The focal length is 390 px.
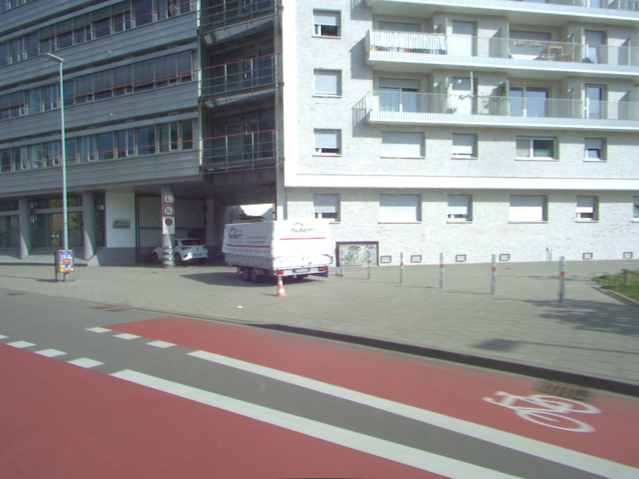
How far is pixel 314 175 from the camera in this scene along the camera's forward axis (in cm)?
1894

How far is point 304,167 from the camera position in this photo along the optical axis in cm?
1897

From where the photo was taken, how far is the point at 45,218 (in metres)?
28.3

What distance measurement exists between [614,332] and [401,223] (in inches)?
569

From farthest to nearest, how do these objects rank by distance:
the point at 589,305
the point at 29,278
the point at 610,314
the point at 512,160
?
the point at 512,160 > the point at 29,278 > the point at 589,305 > the point at 610,314

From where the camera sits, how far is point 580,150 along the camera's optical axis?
20.9m

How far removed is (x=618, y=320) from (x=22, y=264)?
29.7 m

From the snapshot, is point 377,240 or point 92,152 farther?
point 92,152

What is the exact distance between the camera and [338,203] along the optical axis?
782 inches

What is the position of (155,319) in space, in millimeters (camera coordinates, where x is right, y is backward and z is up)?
(-3396, -8103, -1603)

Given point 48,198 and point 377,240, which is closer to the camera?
point 377,240

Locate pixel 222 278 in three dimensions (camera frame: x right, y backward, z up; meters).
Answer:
(-3.77, -15.18, -1.46)

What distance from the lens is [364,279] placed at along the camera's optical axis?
1368cm

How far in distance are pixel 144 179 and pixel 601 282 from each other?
20.8 m

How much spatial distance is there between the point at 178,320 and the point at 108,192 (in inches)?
755

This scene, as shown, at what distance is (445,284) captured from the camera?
11.7 meters

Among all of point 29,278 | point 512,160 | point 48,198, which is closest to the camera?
point 29,278

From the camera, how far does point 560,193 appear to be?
70.0ft

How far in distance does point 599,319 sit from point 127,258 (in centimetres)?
2419

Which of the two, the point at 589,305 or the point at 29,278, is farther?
the point at 29,278

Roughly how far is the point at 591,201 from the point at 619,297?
1524 centimetres

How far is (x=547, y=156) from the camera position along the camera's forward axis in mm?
21046

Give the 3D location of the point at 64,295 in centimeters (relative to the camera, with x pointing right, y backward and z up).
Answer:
(-783, -1202, -167)
